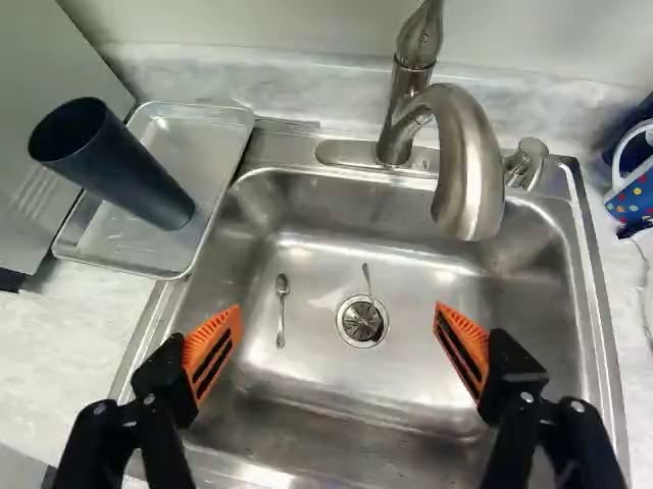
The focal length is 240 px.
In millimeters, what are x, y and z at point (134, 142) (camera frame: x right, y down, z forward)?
(-236, -131, 282)

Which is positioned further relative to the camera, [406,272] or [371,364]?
[406,272]

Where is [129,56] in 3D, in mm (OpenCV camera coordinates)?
(-361, -345, 411)

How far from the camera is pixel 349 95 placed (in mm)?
414

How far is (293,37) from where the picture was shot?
37.2cm

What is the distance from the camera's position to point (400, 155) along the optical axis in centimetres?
38.0

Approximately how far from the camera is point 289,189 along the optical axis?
0.47 metres

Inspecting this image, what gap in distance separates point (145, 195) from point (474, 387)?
0.40 m

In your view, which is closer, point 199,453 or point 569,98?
point 199,453

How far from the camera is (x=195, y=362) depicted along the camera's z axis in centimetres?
12.4

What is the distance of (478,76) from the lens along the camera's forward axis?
1.188ft

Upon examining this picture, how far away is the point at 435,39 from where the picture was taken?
0.25 m

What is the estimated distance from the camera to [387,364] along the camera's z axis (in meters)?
0.51

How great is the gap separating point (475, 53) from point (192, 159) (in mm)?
489

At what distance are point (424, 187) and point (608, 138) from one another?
1.052 feet

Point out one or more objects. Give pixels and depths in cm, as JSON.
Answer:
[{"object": "tray", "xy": [123, 239], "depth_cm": 38.5}]

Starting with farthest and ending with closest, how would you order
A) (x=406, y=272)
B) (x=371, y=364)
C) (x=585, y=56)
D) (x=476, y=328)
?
1. (x=406, y=272)
2. (x=371, y=364)
3. (x=585, y=56)
4. (x=476, y=328)

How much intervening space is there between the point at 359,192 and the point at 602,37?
1.258 feet
